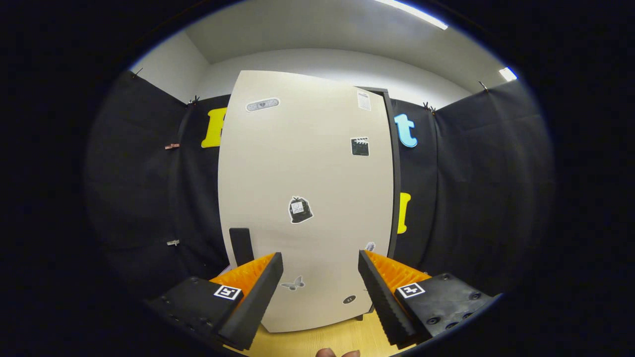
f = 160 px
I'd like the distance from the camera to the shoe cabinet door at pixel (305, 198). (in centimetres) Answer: Close to 28.7 cm.
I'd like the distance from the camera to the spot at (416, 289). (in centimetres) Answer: Close to 6.2 cm.
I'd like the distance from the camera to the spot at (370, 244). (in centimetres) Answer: Close to 34.3 cm.
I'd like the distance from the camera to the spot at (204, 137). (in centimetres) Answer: Close to 75.4 cm.
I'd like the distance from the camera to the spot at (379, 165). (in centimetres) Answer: Close to 34.9 cm.
